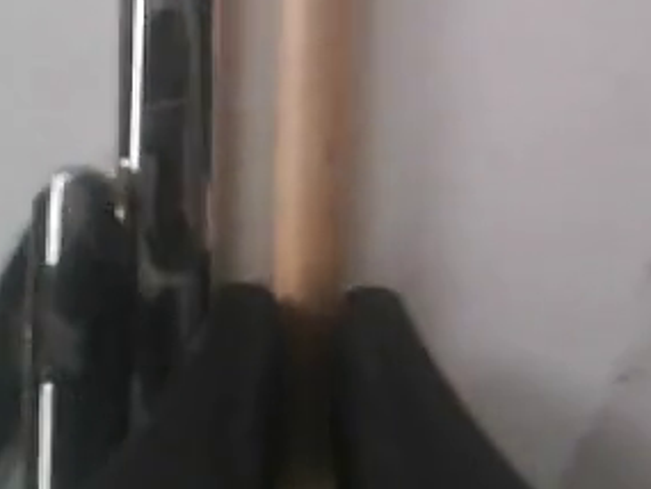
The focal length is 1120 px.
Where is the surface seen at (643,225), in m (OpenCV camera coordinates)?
(0.036, -0.002, 0.128)

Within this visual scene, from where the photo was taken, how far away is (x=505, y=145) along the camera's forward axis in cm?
12.6

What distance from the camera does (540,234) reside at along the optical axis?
0.419 ft

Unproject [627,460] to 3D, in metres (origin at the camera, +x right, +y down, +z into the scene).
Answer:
(0.034, 0.024, 0.131)

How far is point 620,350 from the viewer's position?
0.425 ft

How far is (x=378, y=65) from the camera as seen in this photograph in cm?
12.5

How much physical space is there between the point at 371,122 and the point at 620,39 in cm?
3.0

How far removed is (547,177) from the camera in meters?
0.127

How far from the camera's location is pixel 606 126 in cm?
12.7

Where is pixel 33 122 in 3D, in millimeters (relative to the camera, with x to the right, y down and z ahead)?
(-33, -14, 126)

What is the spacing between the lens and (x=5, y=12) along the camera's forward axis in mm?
125

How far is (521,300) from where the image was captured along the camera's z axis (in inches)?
5.05

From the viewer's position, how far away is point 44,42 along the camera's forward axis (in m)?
0.125
